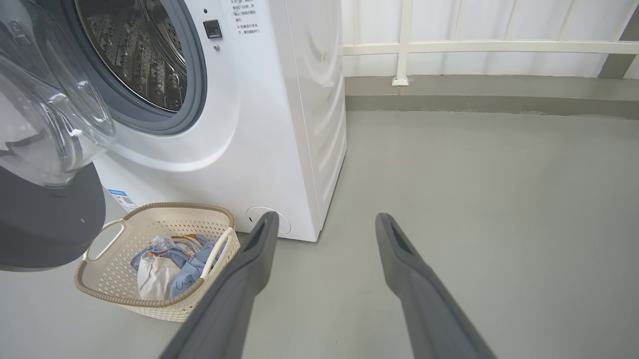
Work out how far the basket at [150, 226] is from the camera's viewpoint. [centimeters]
58.6 cm

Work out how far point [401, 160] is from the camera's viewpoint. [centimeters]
80.5 cm

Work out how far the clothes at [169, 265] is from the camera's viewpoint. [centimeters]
49.7 cm

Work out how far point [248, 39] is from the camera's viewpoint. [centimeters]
31.7 cm

